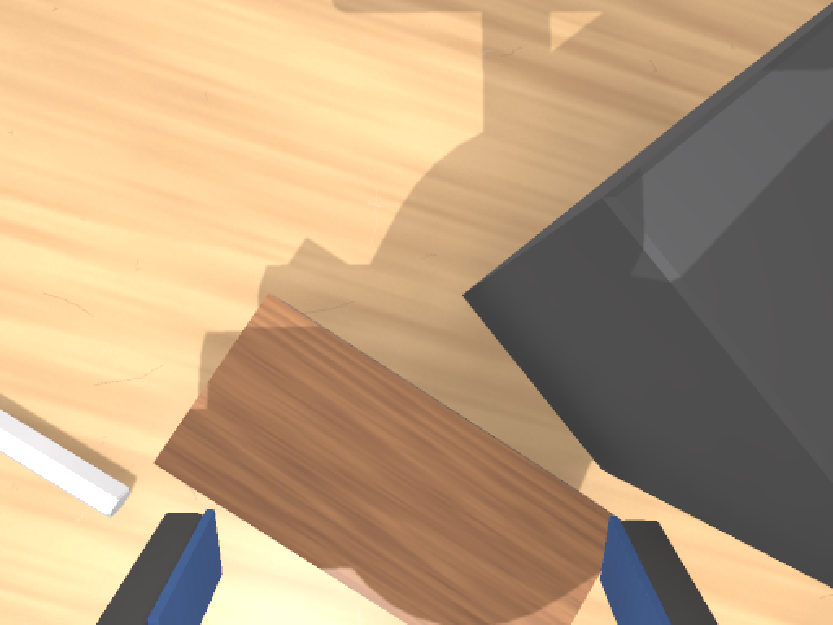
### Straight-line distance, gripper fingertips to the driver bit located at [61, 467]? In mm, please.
88

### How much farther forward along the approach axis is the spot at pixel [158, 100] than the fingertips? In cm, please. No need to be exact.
7

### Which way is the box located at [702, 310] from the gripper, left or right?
right

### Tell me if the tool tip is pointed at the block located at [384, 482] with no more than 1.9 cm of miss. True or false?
true

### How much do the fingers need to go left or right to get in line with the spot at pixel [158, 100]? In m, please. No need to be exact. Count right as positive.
-0.07

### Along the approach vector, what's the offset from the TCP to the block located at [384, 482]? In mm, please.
12

